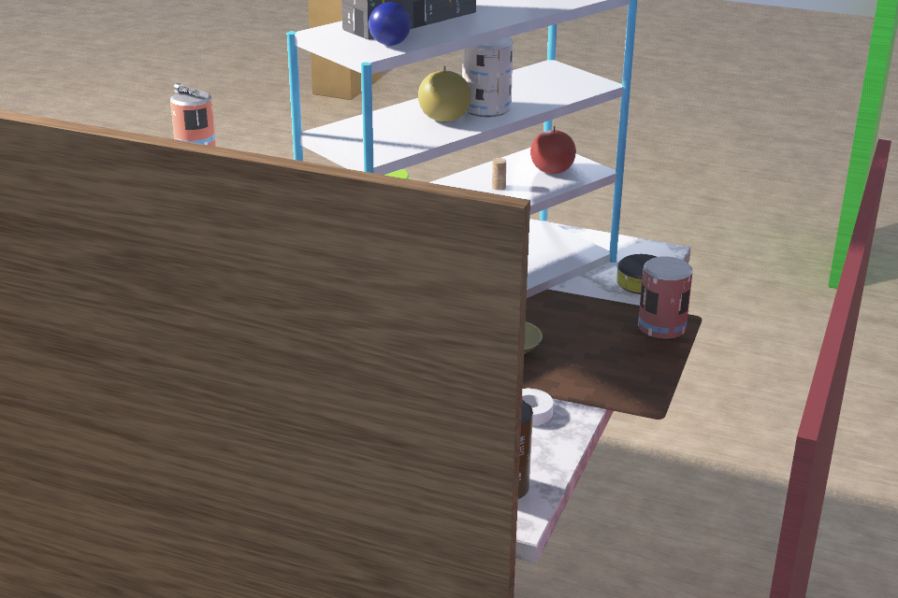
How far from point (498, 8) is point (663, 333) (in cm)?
54.6

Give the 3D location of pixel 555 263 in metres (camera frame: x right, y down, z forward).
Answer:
(0.178, -0.060, 2.148)

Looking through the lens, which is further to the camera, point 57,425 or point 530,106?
point 530,106

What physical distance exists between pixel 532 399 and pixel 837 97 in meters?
3.545

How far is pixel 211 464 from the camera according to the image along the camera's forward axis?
1.486m

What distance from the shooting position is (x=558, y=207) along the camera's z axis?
404.6 centimetres

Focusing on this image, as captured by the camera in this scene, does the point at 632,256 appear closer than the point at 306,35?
No

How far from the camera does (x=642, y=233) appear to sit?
3.893 m

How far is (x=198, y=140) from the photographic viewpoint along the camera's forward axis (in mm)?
2086

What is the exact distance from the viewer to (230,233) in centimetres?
131.8

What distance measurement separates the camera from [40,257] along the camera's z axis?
1436 mm

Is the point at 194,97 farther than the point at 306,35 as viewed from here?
Yes

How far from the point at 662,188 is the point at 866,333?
1.003 metres

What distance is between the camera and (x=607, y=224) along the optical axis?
3942 millimetres

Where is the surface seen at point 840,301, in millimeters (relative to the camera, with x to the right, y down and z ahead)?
(482, 3, 1580)

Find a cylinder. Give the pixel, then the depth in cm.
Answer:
(499,174), 202.9 cm

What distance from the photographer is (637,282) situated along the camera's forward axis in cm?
207.5

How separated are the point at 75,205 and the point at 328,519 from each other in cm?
44.8
